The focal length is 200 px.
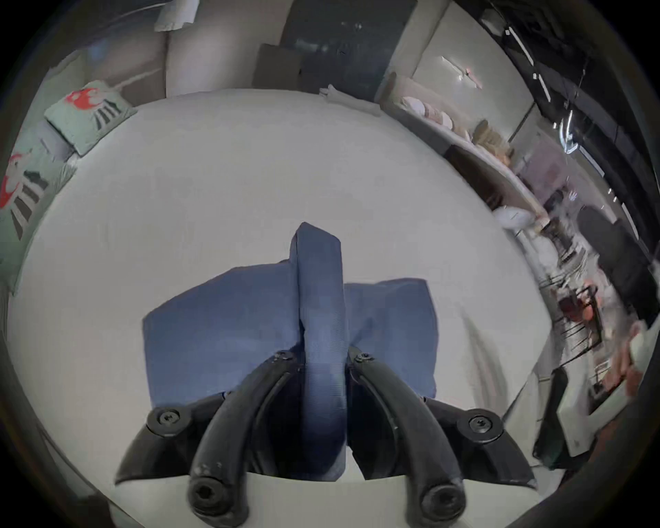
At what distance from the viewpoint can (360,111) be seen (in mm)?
790

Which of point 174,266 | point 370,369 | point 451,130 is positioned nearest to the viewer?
point 370,369

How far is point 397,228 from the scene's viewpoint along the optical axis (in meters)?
0.295

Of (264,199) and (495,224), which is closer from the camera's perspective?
(264,199)

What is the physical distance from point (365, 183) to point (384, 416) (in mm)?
364

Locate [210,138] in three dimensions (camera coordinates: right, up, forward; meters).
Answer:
(-0.272, 0.284, 0.328)

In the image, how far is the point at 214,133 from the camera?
1.128ft

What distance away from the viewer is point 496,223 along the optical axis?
0.505 meters

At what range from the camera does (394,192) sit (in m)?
0.360

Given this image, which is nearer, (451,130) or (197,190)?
(197,190)

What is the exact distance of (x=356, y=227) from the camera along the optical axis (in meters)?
0.269

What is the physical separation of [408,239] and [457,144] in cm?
189.5

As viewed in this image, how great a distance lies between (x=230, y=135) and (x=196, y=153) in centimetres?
10.3

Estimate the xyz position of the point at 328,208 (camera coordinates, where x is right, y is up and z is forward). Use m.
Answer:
(-0.003, 0.080, 0.276)

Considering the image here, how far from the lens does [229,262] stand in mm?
191

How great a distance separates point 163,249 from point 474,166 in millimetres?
1923

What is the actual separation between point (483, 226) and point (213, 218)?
61.5 centimetres

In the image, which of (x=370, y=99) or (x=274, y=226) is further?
(x=370, y=99)

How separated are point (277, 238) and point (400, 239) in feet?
0.585

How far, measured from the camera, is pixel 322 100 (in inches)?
29.33

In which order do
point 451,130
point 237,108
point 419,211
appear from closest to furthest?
point 419,211 → point 237,108 → point 451,130

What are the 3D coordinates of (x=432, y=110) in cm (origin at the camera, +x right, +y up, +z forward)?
(140.1, 210.6, 190.0)

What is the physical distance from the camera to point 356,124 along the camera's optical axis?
0.597 meters
